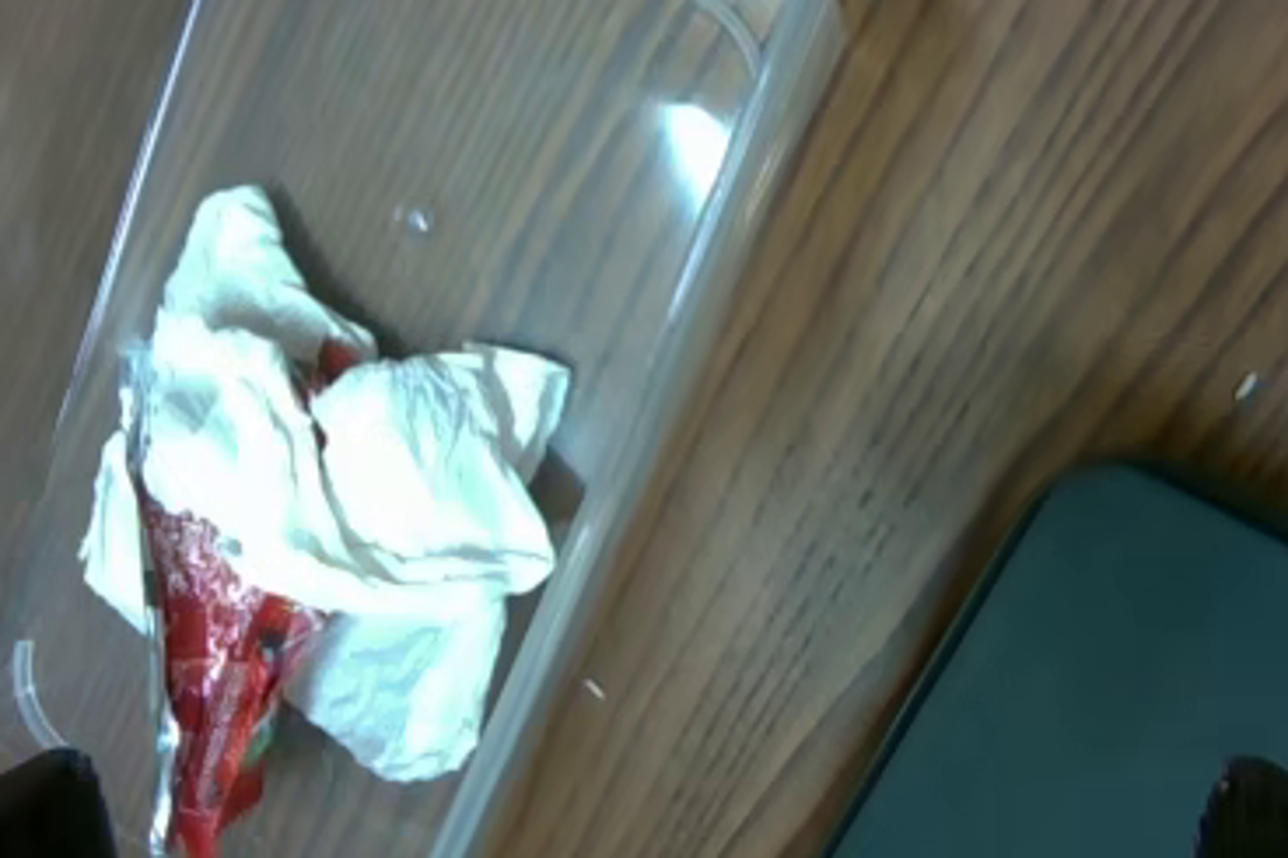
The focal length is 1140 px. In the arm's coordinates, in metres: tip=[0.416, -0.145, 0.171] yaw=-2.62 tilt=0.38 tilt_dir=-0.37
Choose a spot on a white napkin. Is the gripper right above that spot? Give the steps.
White napkin: at (383, 527)
Where the gripper would land: (839, 451)
Error right in the picture ≈ -0.100 m
Error up in the picture ≈ -0.017 m
Picture right, in the arm's axes = (cos(yaw), sin(yaw)) = (cos(-2.62), sin(-2.62)) = (-0.867, -0.498)
Picture up, in the arm's axes = (-sin(yaw), cos(yaw)) = (0.498, -0.867)
Move = error right × picture right + error up × picture up = -0.100 × (-0.867, -0.498) + (-0.017) × (0.498, -0.867) = (0.078, 0.065) m
New position = tip + move = (0.416, -0.145) + (0.078, 0.065) = (0.494, -0.080) m
Distance to move = √(0.078² + 0.065²) = 0.102 m
Lined up (within 0.02 m)? 0.102 ≥ 0.02, so no
